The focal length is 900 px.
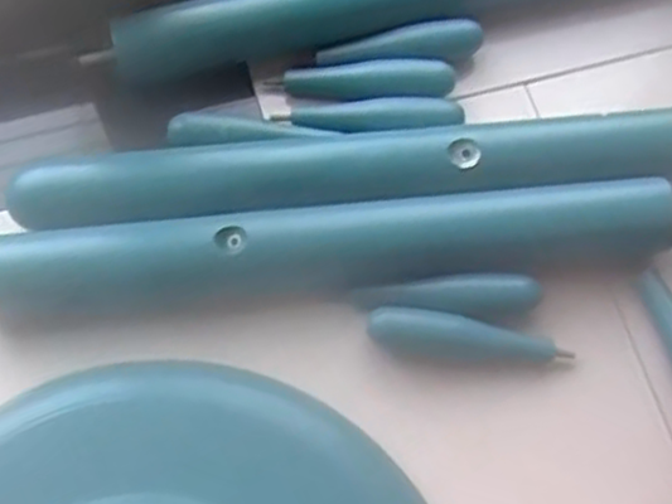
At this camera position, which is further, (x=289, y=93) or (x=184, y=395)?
(x=289, y=93)

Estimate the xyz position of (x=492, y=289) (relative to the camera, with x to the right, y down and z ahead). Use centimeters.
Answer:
(10.8, 2.6, 62.4)

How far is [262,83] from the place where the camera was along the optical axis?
690 millimetres

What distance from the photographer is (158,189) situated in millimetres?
628

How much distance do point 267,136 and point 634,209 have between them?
0.262 meters

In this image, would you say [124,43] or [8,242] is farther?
[124,43]

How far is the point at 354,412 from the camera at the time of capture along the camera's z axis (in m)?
0.614

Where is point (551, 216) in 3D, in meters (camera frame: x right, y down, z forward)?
(0.149, -0.025, 0.626)

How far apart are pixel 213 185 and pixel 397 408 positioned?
7.91 inches

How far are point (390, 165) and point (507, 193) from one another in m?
0.084

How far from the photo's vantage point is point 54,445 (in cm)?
56.9

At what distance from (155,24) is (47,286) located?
208mm

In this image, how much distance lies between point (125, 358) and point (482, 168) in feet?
0.919

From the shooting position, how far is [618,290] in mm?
638

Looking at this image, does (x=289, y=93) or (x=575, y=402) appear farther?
(x=289, y=93)

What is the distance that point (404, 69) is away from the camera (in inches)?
26.55

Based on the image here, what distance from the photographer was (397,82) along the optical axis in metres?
0.675

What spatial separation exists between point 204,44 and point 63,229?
7.17 inches

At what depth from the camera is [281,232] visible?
2.009 feet

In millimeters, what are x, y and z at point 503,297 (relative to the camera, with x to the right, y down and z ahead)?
(116, 32, 625)

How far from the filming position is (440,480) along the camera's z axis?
0.605 meters
